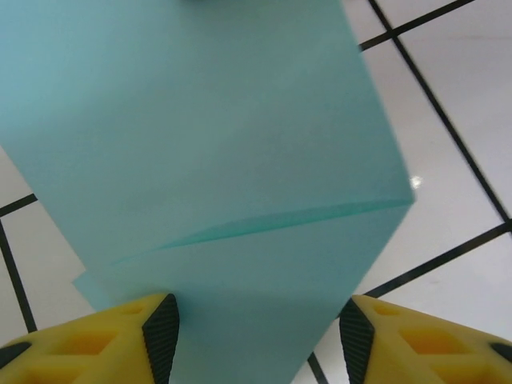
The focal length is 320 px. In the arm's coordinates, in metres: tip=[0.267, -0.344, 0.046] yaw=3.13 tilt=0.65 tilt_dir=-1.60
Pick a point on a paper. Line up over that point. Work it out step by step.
Paper: at (205, 146)
Going straight down, the gripper lands at: (257, 294)
Error right in the image ≈ -0.023 m
Error up in the image ≈ 0.063 m
Image right, in the arm's axes = (cos(yaw), sin(yaw)) = (cos(3.13), sin(3.13)) = (-1.000, 0.012)
Image up, in the arm's axes = (-sin(yaw), cos(yaw)) = (-0.012, -1.000)
Move = error right * image right + error up * image up = -0.023 * (-1.000, 0.012) + 0.063 * (-0.012, -1.000) = (0.022, -0.063) m
Goal = tip + move = (0.267, -0.344) + (0.022, -0.063) = (0.289, -0.407) m
Length of the move = sqrt(0.022^2 + (-0.063)^2) = 0.067 m
Lined up before the move (within 0.02 m)? 0.067 >= 0.02, so no
